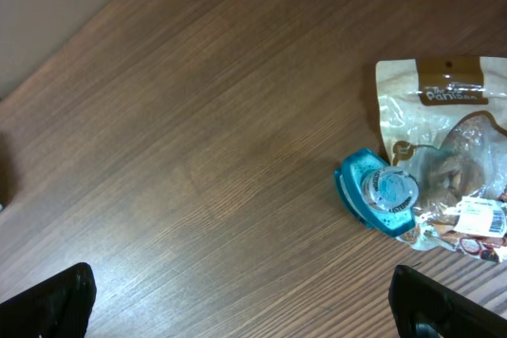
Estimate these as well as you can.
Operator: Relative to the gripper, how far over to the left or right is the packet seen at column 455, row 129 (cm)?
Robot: It's 22.8 cm to the right.
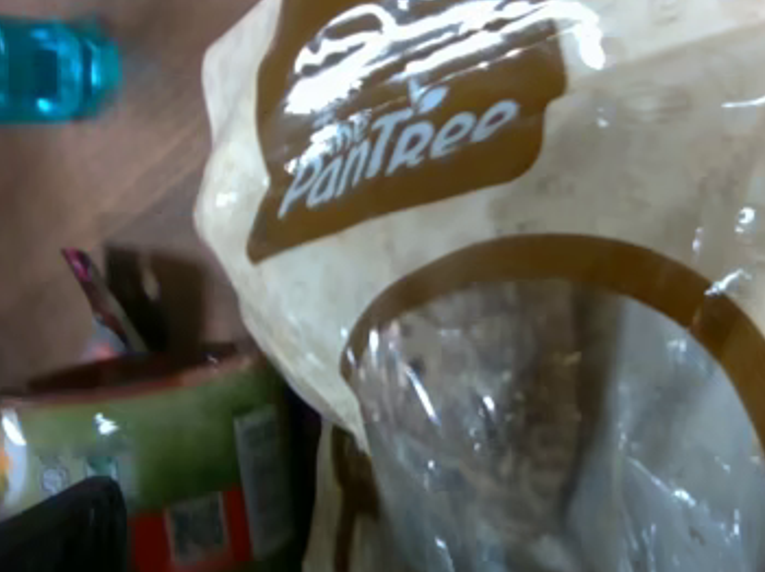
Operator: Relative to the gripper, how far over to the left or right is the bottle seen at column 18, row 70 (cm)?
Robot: It's 15.8 cm to the left.
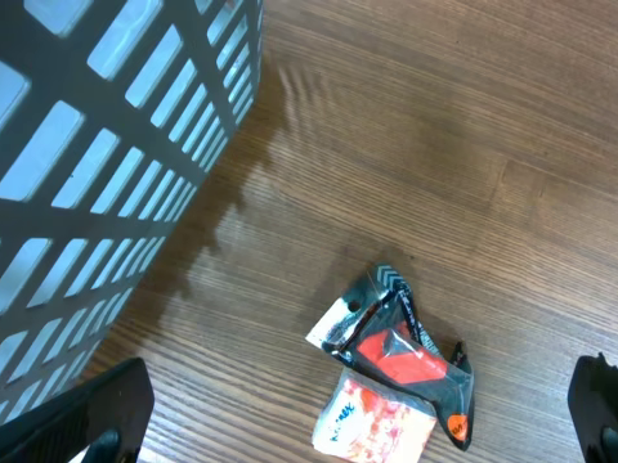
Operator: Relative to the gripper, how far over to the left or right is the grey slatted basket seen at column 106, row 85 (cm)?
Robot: It's 6.5 cm to the left.
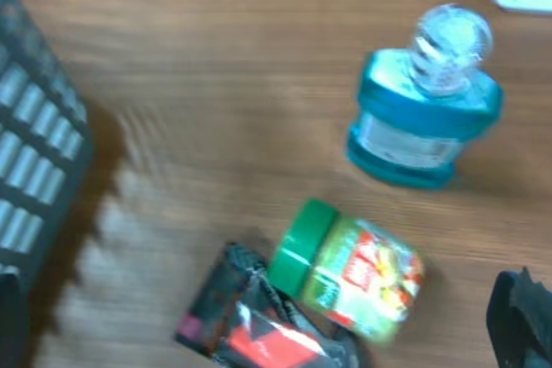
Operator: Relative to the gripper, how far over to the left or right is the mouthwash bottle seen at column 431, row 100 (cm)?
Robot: It's 9.0 cm to the right.
